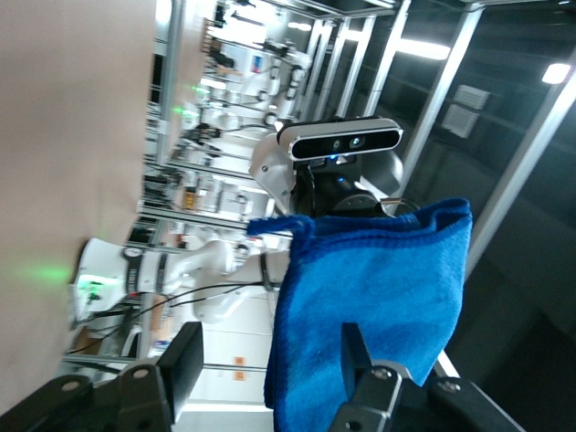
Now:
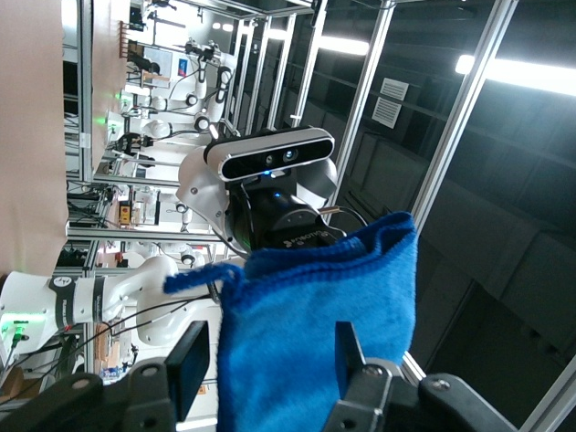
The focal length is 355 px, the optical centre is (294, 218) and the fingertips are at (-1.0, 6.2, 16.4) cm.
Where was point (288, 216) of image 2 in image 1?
[349, 200]
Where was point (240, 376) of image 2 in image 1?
[296, 329]
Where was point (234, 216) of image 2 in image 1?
[298, 197]
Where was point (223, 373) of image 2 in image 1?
[281, 323]
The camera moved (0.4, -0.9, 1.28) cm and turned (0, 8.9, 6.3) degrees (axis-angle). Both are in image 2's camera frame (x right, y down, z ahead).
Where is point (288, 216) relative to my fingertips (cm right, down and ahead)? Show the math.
In image 1: (349, 200)
Lens distortion: small, but the shift is too small to rely on once the turn is undone
Depth by eye ≈ 27.6 cm
Right of the camera = (x - centre x) * depth / focal length = (288 - 294) * 27.6 / 355 = -0.5 cm
Down from the camera = (y - centre y) * depth / focal length = (216 - 218) * 27.6 / 355 = -0.2 cm
From the fingertips = (right, down, depth) - fingertips = (-0.5, -0.2, 27.6) - (-1.0, 6.2, 16.4) = (0.5, -6.4, 11.2) cm
Between the fingers? no
